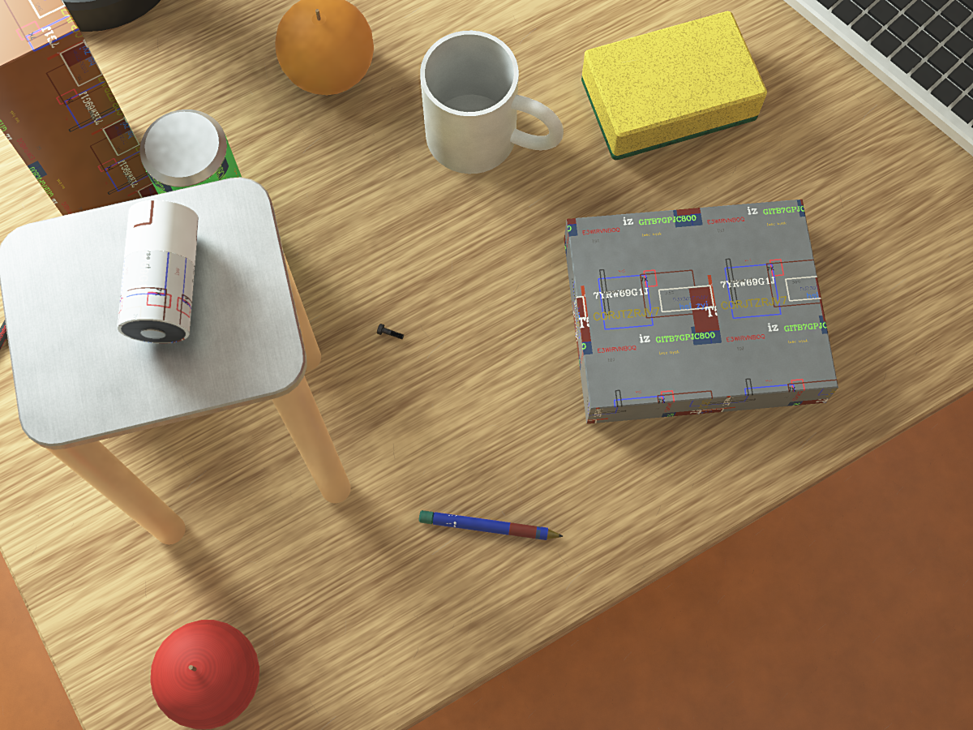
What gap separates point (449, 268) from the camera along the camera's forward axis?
897mm

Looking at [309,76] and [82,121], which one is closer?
[82,121]

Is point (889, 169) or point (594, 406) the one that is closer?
point (594, 406)

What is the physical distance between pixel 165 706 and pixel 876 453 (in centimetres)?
130.5

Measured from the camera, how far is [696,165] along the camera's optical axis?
92.3 centimetres

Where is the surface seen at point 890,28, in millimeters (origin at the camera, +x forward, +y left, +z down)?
(941, -297, -247)

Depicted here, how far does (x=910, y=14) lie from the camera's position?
3.100 feet

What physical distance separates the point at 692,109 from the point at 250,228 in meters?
0.38

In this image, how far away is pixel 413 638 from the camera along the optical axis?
2.668ft

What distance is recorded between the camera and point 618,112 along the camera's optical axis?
0.90m

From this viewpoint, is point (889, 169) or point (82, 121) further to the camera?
point (889, 169)

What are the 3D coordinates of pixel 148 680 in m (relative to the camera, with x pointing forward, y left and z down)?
(0.805, 0.213, 0.198)

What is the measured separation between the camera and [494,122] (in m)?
0.86

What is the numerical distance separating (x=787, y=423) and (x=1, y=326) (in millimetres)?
539

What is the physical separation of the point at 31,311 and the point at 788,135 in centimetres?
55.6

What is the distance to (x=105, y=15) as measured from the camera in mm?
940

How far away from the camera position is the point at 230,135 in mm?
931

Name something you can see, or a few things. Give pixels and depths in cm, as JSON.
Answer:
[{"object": "mug", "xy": [475, 87], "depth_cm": 92.8}, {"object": "battery", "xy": [158, 272], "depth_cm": 59.6}]
